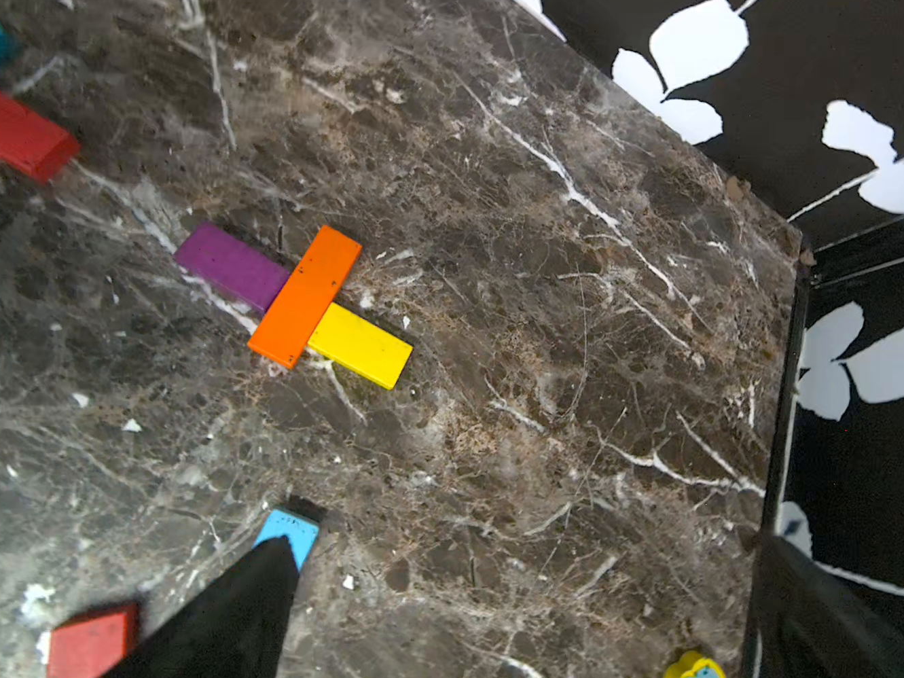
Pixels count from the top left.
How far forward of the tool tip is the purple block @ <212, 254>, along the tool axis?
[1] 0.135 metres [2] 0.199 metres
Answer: 2
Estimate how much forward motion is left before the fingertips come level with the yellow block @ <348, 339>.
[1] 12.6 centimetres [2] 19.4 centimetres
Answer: 2
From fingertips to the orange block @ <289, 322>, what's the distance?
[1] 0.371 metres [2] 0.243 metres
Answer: 2
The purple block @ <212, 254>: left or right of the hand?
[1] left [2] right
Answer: 1
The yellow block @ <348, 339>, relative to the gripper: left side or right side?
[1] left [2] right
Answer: 1
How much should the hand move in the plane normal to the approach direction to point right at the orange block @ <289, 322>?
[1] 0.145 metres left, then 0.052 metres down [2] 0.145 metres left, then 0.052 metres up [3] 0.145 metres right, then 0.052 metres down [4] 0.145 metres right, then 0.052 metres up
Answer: 1
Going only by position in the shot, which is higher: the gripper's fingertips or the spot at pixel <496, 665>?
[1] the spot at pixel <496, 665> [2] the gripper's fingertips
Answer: 2
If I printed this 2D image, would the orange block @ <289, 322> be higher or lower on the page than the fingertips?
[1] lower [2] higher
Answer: 2
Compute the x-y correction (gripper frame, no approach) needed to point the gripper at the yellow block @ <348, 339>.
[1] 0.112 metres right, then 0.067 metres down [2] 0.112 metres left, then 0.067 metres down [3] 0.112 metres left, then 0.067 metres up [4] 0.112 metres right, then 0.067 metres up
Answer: 2
